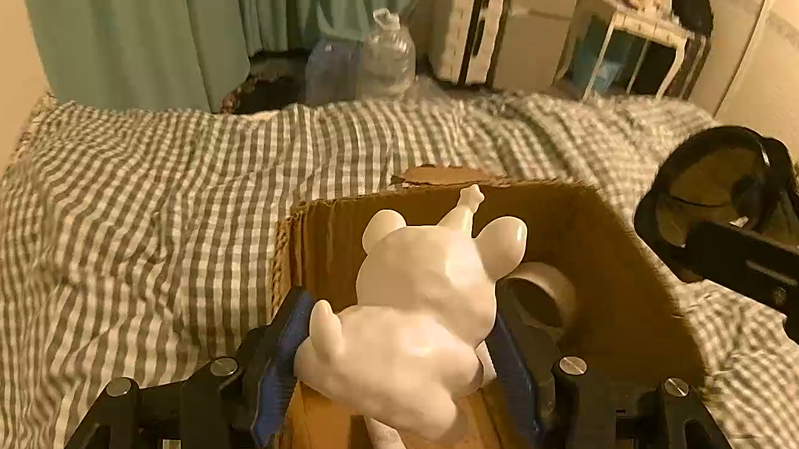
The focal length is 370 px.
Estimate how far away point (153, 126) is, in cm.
47.9
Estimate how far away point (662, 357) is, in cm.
21.2
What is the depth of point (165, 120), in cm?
49.9
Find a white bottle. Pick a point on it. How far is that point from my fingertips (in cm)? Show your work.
Where the fingertips would meet: pixel (395, 297), depth ≈ 13.1 cm
White bottle: pixel (385, 68), depth ≈ 155.9 cm
Ahead = object depth - fingertip depth = 155.9 - 13.1 = 142.8 cm
Right of the fingertips ≈ -4.7 cm
Down from the fingertips ≈ -61.0 cm
Total distance = sqrt(ahead^2 + right^2 + down^2) = sqrt(142.8^2 + (-4.7)^2 + (-61.0)^2) = 155.4 cm
